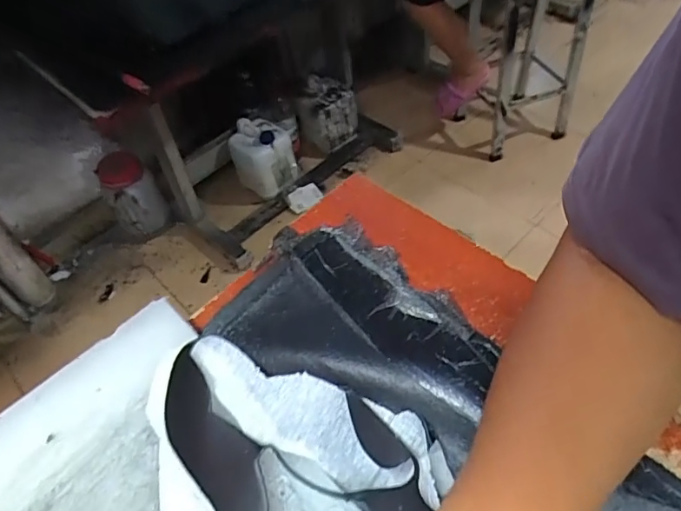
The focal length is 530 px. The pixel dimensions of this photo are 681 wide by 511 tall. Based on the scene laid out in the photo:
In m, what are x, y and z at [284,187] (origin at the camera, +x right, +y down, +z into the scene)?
(-0.192, -0.234, 1.827)

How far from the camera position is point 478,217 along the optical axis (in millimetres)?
1688

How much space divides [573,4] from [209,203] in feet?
5.420

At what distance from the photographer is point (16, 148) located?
1.409 metres

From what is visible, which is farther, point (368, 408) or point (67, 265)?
point (67, 265)

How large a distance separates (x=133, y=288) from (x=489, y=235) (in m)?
1.143

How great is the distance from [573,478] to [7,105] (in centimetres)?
160.3

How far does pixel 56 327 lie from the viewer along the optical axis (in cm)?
166.2

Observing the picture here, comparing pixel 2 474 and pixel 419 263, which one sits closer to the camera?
pixel 2 474

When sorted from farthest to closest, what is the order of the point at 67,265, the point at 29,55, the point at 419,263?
the point at 67,265 → the point at 29,55 → the point at 419,263

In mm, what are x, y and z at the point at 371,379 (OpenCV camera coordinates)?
(22, 89, 382)

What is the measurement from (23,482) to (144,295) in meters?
1.454

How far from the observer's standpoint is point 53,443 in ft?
1.127

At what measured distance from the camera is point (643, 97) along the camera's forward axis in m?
0.274

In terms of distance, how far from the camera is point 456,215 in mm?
1704

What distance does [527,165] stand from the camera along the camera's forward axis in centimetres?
177.9

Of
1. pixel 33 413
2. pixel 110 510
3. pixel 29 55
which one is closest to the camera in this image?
pixel 110 510

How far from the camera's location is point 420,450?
352mm

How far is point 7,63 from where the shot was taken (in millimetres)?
1245

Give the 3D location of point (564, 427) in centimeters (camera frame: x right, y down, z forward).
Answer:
(11.0, 8.5, 26.3)

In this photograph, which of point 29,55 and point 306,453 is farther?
point 29,55

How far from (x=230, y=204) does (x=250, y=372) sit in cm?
153.8

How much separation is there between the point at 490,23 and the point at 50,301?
5.884 ft
